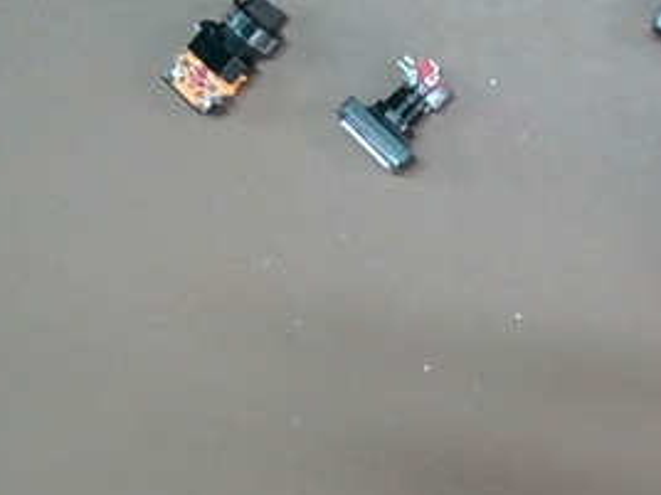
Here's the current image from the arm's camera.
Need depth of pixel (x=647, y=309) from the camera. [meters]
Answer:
~0.574 m
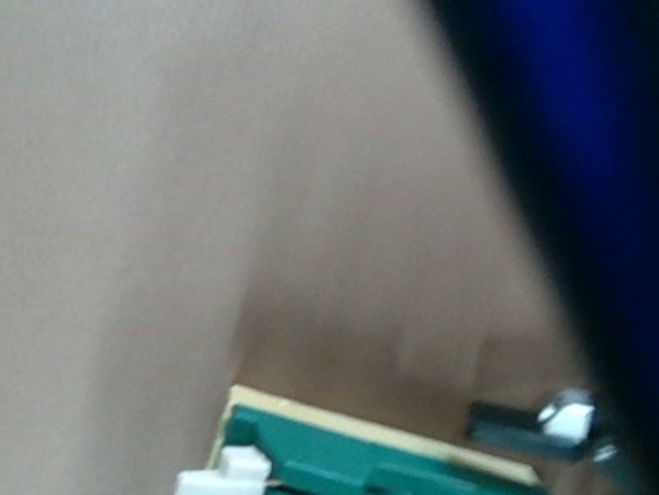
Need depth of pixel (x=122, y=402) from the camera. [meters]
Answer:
~0.286 m
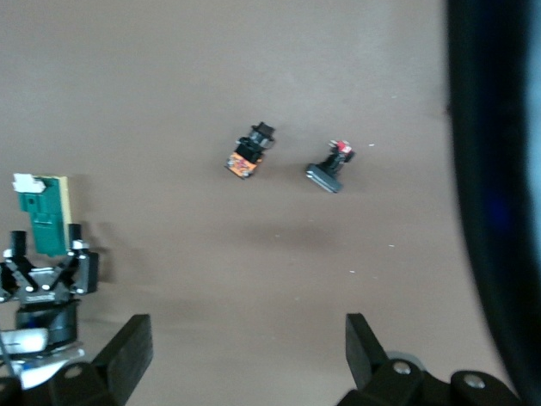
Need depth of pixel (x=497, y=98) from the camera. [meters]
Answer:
~0.204 m
